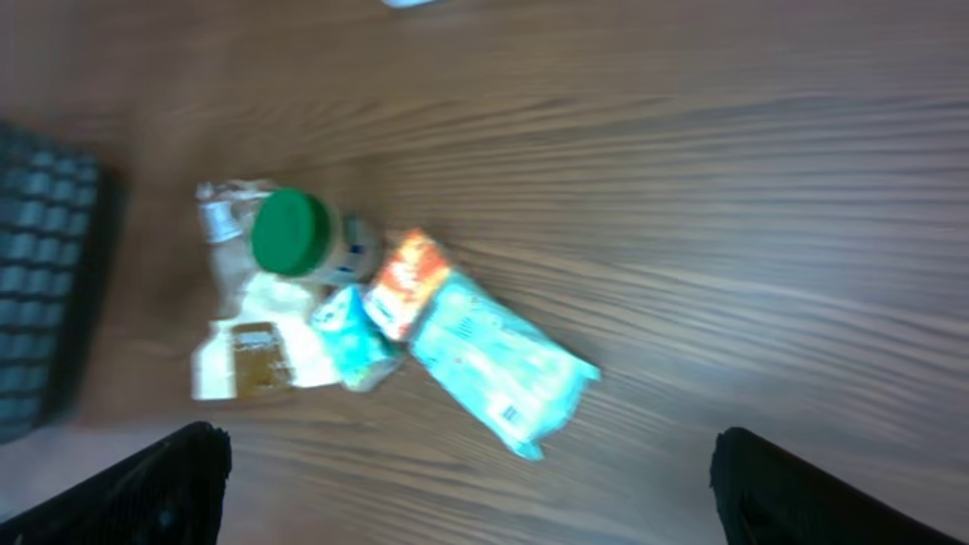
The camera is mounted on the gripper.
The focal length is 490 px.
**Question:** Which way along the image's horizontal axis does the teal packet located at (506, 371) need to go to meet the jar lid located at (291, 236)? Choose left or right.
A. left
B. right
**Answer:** A

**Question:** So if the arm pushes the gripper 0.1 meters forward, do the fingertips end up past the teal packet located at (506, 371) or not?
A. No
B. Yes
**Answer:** A

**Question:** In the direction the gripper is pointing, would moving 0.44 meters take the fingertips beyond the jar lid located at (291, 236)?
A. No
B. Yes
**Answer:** B

